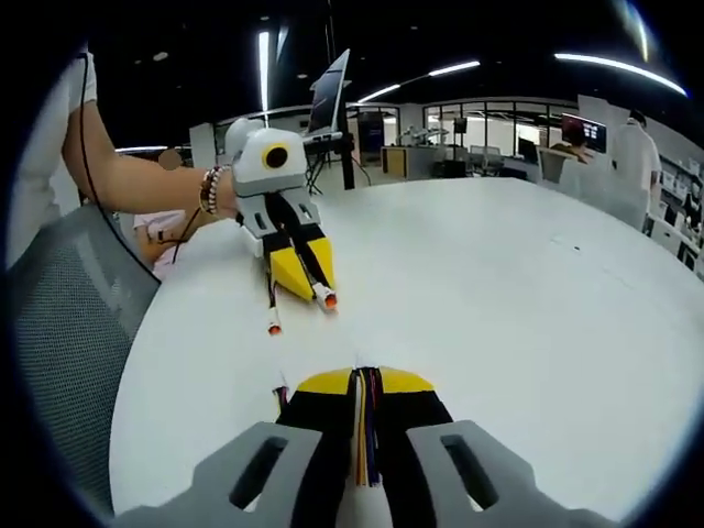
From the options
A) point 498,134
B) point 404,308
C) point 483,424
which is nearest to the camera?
point 483,424

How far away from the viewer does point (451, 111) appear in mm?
4756

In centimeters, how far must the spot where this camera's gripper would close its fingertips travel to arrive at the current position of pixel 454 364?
5.0

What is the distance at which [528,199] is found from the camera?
500mm

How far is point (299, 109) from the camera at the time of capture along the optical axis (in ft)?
16.133

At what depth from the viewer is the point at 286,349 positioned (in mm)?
155

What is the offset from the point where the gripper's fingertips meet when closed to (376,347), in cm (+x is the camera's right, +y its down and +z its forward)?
(0.0, -0.1, 2.6)

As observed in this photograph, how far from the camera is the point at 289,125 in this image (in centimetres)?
505.9

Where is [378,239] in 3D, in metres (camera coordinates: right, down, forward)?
(0.024, -0.038, 0.305)

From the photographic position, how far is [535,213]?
39.3 centimetres

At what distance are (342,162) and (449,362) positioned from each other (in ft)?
2.335

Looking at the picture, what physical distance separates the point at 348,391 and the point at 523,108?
6084mm

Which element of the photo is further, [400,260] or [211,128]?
[211,128]

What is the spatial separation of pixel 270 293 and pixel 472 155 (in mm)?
5641

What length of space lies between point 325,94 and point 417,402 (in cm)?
75.8

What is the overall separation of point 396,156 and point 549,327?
5.018 metres

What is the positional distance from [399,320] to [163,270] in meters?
0.377

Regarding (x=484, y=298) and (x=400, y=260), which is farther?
(x=400, y=260)

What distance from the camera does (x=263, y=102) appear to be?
427.0 cm

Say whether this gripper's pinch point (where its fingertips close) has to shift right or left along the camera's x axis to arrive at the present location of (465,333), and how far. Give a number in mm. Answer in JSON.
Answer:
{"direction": "right", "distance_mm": 66}

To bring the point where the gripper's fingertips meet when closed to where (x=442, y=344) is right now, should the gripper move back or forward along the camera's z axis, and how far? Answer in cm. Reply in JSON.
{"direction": "forward", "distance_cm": 2.1}

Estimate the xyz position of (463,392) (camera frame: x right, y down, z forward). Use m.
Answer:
(0.061, 0.074, 0.114)

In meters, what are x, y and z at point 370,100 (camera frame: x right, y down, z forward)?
(0.248, -4.448, 5.032)

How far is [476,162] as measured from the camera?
4.460m

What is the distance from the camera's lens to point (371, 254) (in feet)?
0.888

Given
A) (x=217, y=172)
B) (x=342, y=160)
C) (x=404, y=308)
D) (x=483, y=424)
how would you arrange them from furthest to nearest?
(x=342, y=160)
(x=217, y=172)
(x=404, y=308)
(x=483, y=424)

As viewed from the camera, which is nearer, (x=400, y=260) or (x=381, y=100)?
(x=400, y=260)
